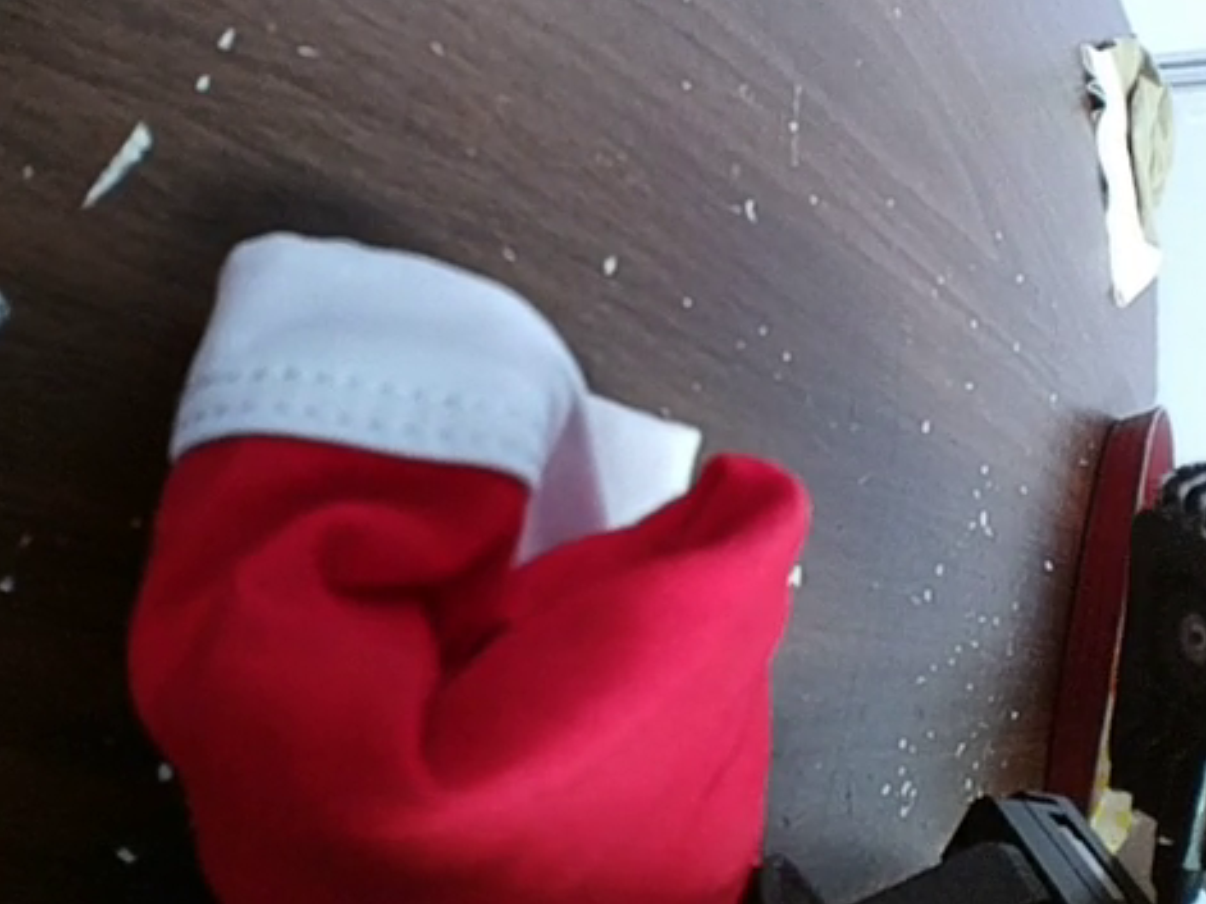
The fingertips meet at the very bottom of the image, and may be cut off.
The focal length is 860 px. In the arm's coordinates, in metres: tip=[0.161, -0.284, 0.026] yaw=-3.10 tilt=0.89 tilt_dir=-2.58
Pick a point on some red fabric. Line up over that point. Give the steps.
Red fabric: pixel (472, 772)
Going straight down, the gripper lands at: (570, 898)
Offset right in the image ≈ -0.029 m
Offset up in the image ≈ 0.031 m
Image right, in the arm's axes = (cos(yaw), sin(yaw)) = (cos(-3.10), sin(-3.10)) = (-0.999, -0.042)
Image up, in the arm's axes = (-sin(yaw), cos(yaw)) = (0.042, -0.999)
Move = offset right * image right + offset up * image up = -0.029 * (-0.999, -0.042) + 0.031 * (0.042, -0.999) = (0.030, -0.030) m
Goal = tip + move = (0.161, -0.284) + (0.030, -0.030) = (0.191, -0.314) m
Distance to move = sqrt(0.030^2 + (-0.030)^2) = 0.042 m
Lined up already (within 0.02 m)? 0.042 >= 0.02, so no
